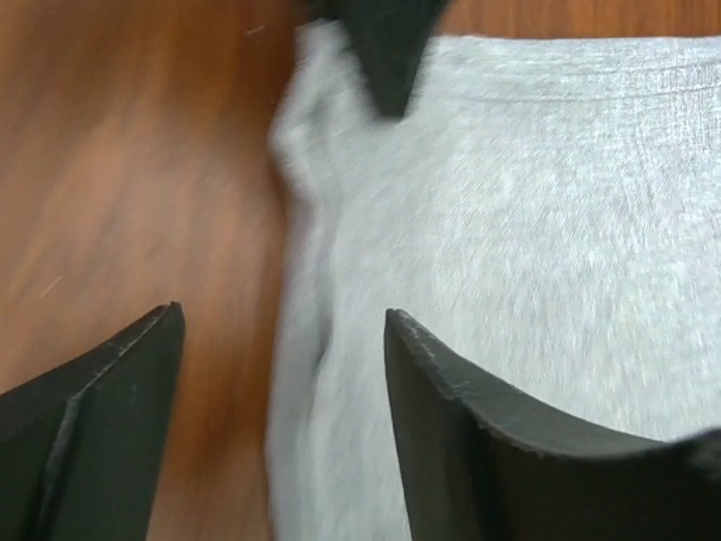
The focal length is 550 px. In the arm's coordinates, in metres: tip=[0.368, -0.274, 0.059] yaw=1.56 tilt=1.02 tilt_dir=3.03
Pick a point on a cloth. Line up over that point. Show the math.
Cloth: at (553, 212)
Going straight down, the gripper lands at: (265, 322)
Gap right in the picture: about 0.115 m
Gap up in the picture: about 0.045 m
Picture right, in the arm's axes = (cos(yaw), sin(yaw)) = (cos(1.56), sin(1.56)) = (0.011, 1.000)
Picture up, in the arm's axes = (-sin(yaw), cos(yaw)) = (-1.000, 0.011)
Move = gap right * picture right + gap up * picture up = 0.115 * (0.011, 1.000) + 0.045 * (-1.000, 0.011) = (-0.044, 0.115) m
New position = tip + move = (0.368, -0.274) + (-0.044, 0.115) = (0.324, -0.159) m
Distance to move = sqrt((-0.044)^2 + 0.115^2) = 0.123 m
Lined up before moving (within 0.02 m)? 0.123 >= 0.02, so no
